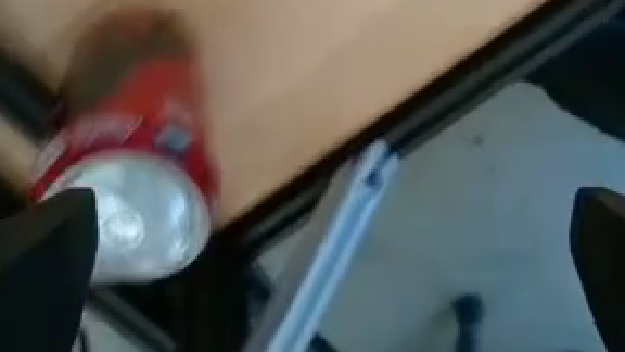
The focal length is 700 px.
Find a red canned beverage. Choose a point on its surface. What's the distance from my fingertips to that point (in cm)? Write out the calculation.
Where the fingertips would meet: at (327, 217), depth ≈ 11.0 cm
Red canned beverage: at (129, 151), depth ≈ 23.1 cm
Forward = object depth − fingertip depth = 23.1 − 11.0 = 12.1 cm
Right of the fingertips ≈ -5.4 cm
Down from the fingertips ≈ 0.0 cm
Total distance = √(forward² + right² + down²) = √(12.1² + (-5.4)² + 0.0²) = 13.3 cm
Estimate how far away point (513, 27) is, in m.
0.361
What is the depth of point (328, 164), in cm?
38.5
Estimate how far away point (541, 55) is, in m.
0.365
